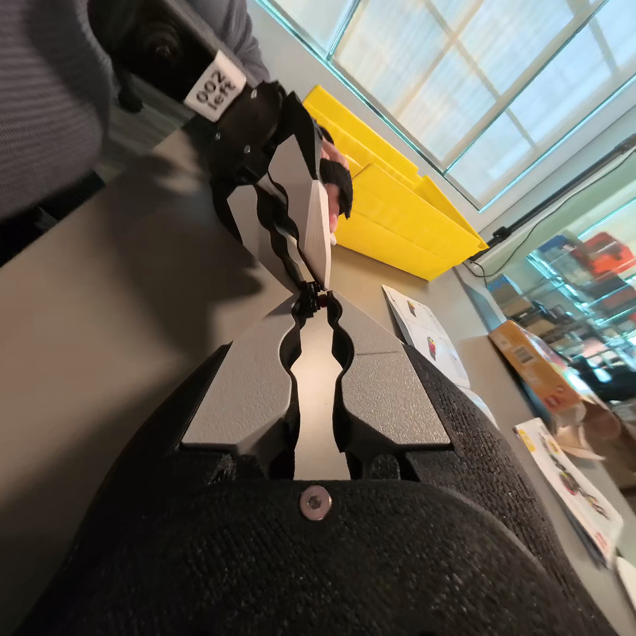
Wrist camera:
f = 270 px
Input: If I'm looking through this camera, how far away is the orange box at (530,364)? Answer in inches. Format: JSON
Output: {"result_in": 16.9}
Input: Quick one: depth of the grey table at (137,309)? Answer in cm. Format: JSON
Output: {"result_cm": 15.1}
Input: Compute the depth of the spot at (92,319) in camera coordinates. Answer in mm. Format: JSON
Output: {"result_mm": 135}
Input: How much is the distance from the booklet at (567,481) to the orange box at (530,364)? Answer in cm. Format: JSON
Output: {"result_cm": 16.8}
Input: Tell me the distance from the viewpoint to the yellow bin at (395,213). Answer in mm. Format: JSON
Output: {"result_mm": 320}
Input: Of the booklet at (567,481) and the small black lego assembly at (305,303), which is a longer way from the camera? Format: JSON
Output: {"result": "booklet"}
